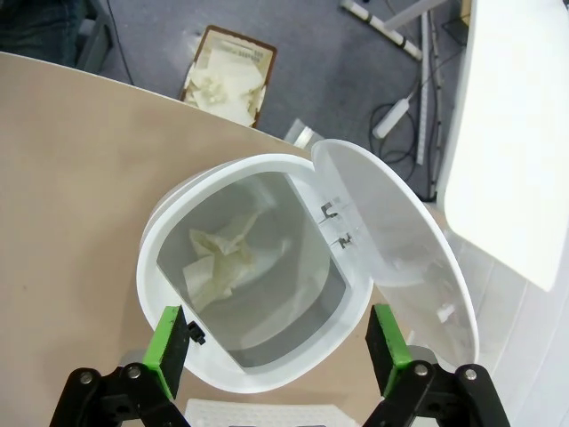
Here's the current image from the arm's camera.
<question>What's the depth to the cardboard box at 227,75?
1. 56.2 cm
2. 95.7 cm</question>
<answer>2.</answer>
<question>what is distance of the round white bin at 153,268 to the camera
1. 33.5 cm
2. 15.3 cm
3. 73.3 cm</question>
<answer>2.</answer>
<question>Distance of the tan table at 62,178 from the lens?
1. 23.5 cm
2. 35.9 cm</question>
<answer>1.</answer>
